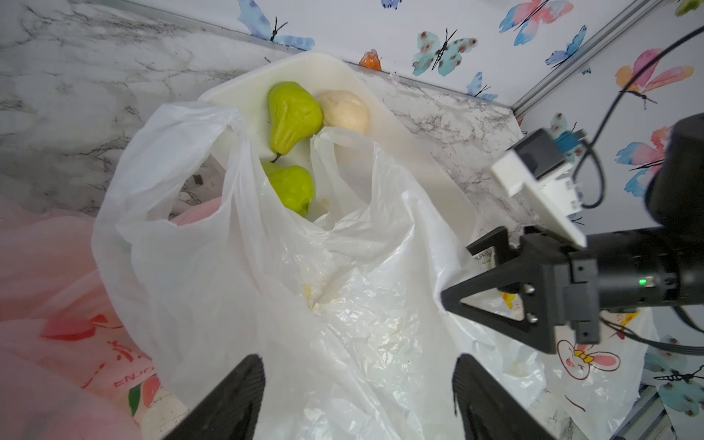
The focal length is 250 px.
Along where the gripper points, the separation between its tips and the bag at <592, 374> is 6 inches.
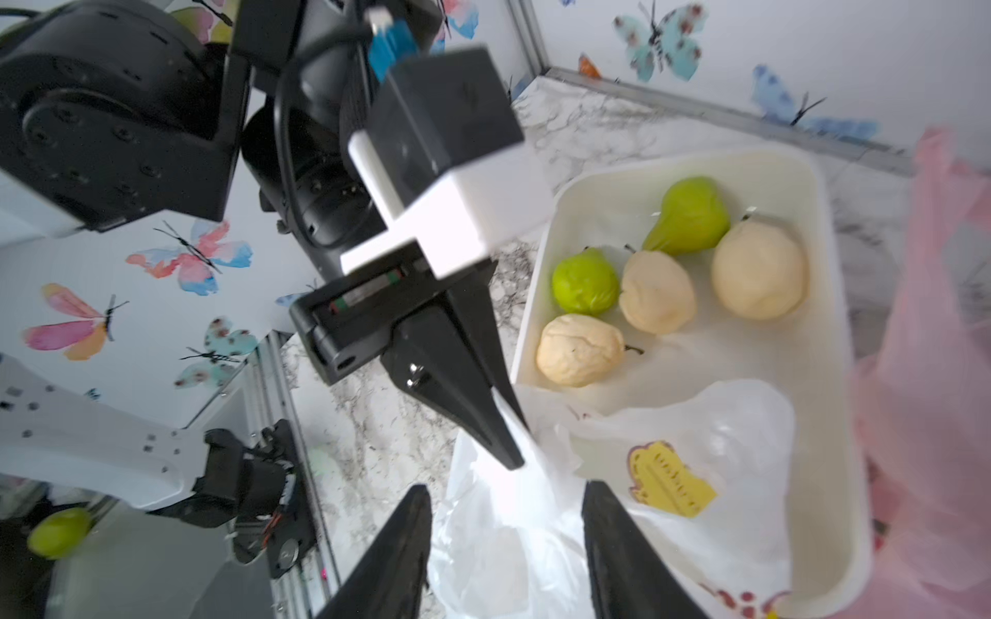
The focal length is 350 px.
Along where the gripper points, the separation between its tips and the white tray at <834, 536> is 3 inches.
